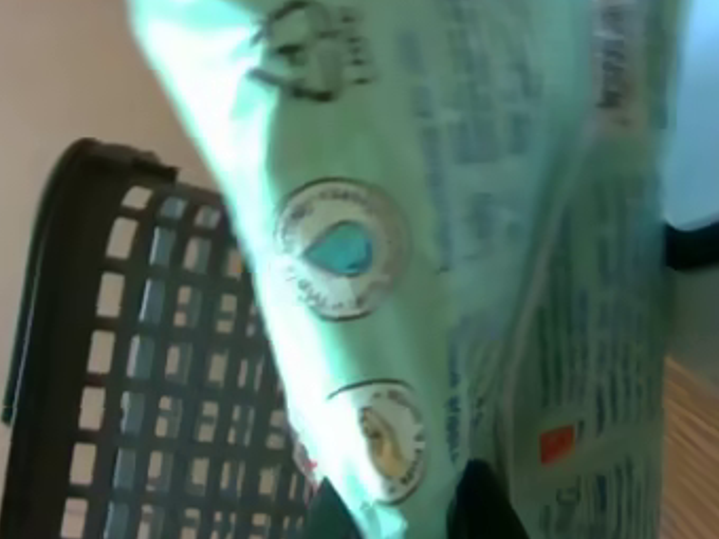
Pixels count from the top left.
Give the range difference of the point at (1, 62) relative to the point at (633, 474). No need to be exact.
759 millimeters
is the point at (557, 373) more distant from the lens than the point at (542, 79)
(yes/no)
Yes
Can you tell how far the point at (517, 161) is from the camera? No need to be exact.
69 millimeters
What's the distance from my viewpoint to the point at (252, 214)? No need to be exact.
65 millimeters
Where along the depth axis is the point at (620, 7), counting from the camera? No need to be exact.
75 millimeters
